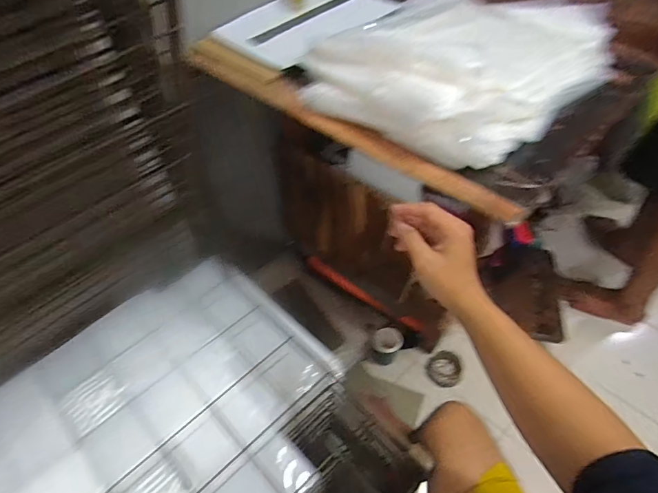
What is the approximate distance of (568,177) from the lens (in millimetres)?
1483

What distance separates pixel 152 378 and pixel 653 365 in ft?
4.12

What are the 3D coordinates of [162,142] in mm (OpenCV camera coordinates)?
(-288, -175, 710)

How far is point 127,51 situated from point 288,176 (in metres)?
0.59

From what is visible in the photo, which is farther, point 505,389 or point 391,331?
point 391,331

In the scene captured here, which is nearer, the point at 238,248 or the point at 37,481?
the point at 37,481

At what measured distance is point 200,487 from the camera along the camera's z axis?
1.949ft

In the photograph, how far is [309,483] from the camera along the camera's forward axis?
23.58 inches

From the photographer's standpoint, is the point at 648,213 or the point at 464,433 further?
the point at 648,213

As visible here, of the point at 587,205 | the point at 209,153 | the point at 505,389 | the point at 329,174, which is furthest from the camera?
the point at 587,205

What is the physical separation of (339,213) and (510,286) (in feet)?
2.01

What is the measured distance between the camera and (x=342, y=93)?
626mm

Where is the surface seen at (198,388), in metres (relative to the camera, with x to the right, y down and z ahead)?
(-0.237, 0.258, 0.701)

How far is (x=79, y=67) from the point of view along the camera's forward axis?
0.56m

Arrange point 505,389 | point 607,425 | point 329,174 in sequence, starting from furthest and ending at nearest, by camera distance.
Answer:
1. point 329,174
2. point 505,389
3. point 607,425

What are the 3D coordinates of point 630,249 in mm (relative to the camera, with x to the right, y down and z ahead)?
(976, 19, 1385)

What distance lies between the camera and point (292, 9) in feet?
2.88

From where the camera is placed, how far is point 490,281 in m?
1.33

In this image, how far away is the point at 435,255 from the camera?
0.43 metres

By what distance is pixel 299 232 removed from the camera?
4.126 feet

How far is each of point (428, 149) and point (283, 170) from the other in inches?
24.64

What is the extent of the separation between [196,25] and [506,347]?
0.85 meters

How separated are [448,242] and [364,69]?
377 millimetres
